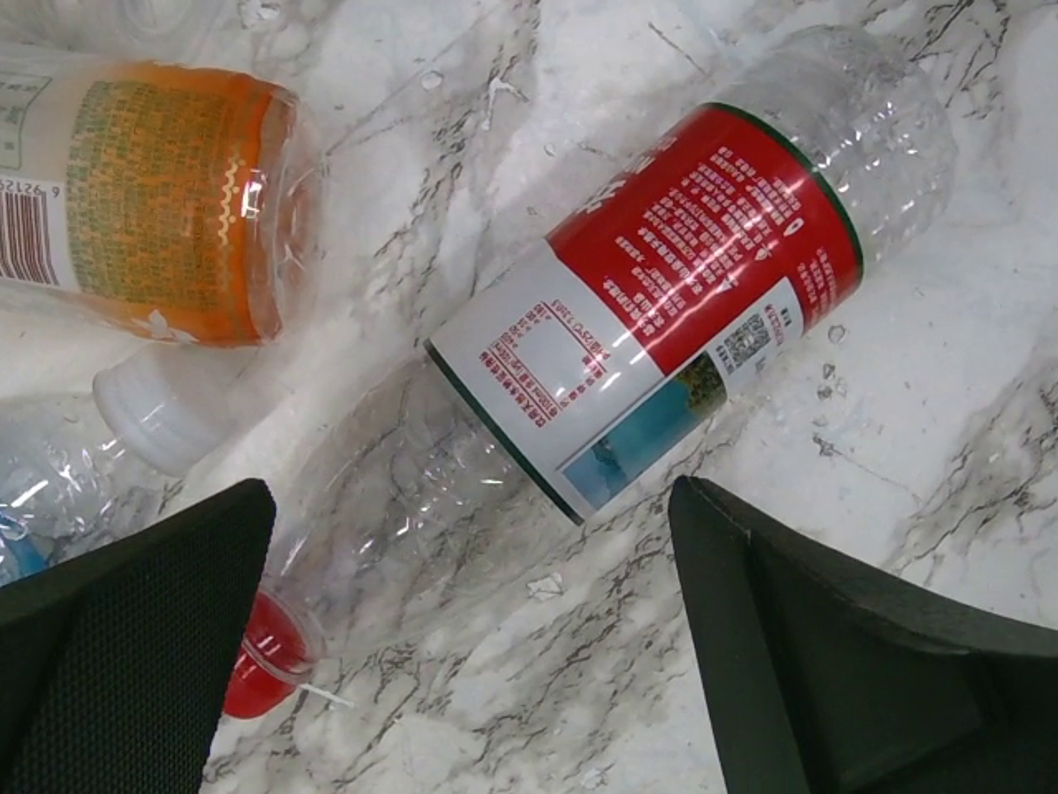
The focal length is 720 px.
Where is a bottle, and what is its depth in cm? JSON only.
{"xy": [728, 239], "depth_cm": 15.4}
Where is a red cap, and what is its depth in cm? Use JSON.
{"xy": [271, 660], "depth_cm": 18.8}
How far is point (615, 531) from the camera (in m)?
0.226
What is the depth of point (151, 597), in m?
0.097
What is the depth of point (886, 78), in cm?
16.8
